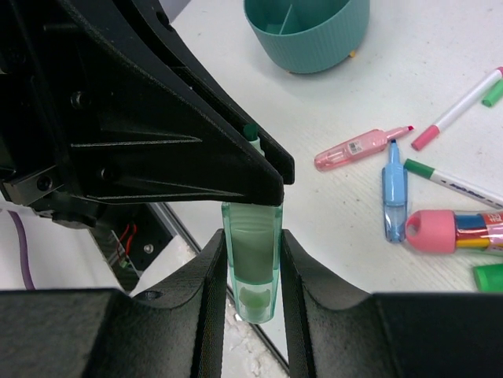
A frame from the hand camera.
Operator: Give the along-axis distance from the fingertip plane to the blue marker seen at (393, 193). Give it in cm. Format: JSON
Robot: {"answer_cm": 13.2}
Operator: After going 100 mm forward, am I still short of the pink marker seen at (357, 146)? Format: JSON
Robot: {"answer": true}
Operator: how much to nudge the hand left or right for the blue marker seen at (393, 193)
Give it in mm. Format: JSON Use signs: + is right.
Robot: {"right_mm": 148}
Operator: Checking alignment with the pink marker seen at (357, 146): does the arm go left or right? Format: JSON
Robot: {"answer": "right"}
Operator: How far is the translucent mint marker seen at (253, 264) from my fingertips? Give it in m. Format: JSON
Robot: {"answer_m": 0.019}
